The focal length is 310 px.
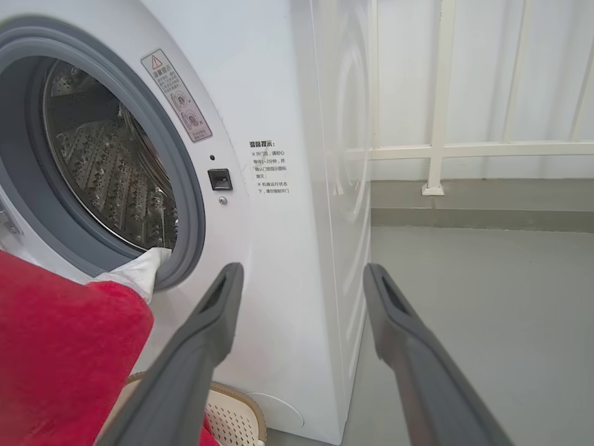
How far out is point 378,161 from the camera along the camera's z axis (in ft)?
3.635

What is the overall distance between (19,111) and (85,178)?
0.703ft

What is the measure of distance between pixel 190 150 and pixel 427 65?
0.910 meters

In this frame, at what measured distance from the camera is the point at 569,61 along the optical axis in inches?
32.67

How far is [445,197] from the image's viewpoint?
1040 millimetres

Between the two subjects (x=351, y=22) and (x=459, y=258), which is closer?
(x=351, y=22)

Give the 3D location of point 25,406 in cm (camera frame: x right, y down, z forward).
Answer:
(-20.4, 13.8, 21.3)

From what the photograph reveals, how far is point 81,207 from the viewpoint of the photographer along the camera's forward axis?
0.486 meters

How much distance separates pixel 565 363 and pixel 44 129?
956 millimetres

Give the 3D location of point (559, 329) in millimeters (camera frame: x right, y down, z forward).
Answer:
(533, 218, 607)

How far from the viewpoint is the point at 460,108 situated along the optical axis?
3.193 feet

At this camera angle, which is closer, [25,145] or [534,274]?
[25,145]

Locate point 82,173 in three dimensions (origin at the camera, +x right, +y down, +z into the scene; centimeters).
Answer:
(-41.6, -9.5, 56.7)

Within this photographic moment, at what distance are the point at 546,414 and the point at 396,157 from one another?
2.525 ft

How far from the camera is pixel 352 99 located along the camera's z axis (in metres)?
0.395

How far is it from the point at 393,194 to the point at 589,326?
24.88 inches

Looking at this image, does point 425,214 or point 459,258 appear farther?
point 425,214

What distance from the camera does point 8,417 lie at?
0.205 metres

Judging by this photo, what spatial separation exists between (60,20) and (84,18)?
0.030m

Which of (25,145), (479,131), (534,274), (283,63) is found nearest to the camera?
(283,63)

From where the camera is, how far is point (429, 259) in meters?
0.866

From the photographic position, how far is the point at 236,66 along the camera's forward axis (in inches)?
8.61

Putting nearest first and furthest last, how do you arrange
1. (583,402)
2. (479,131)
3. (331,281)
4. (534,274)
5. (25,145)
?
(331,281), (25,145), (583,402), (534,274), (479,131)
